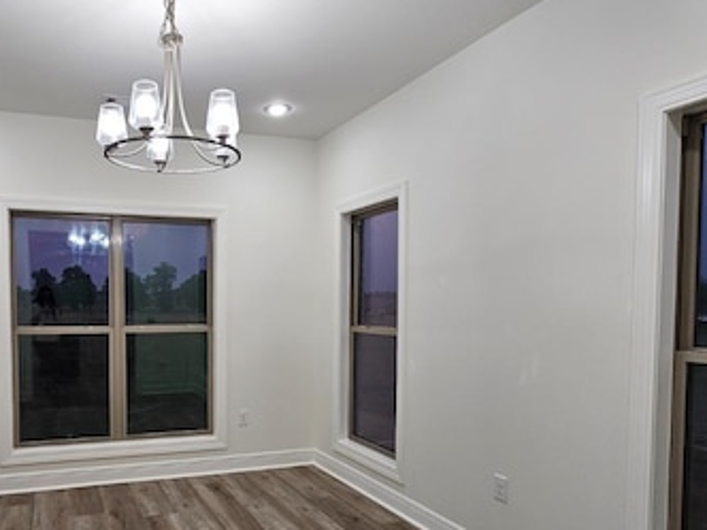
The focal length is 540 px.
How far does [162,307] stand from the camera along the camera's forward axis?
13.7ft

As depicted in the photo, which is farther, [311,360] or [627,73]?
[311,360]

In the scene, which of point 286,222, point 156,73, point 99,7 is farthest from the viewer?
point 286,222

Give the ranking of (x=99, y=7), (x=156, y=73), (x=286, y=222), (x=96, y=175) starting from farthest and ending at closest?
(x=286, y=222) → (x=96, y=175) → (x=156, y=73) → (x=99, y=7)

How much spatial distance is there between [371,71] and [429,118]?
445 millimetres

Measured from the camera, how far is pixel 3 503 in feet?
10.2

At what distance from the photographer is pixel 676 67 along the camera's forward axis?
7.95ft

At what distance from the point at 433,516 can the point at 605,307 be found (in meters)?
1.58

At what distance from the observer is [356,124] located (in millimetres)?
4295

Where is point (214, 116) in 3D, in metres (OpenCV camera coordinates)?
(-0.58, -0.59, 2.19)

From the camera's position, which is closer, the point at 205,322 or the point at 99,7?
the point at 99,7

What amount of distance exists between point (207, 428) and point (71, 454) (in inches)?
43.8

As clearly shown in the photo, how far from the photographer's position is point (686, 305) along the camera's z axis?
95.2 inches

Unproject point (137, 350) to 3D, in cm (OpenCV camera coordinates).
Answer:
(-175, 68, 405)

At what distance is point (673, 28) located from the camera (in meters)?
2.45

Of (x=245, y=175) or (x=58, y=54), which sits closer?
(x=58, y=54)

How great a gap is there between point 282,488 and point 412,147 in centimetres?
254

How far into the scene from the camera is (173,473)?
3.92 meters

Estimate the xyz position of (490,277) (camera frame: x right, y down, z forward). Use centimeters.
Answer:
(67, 10, 310)

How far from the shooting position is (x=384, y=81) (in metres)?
3.74

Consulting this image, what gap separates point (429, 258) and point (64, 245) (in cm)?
266

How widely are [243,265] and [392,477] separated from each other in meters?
2.00

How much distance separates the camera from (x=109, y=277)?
3.97 metres
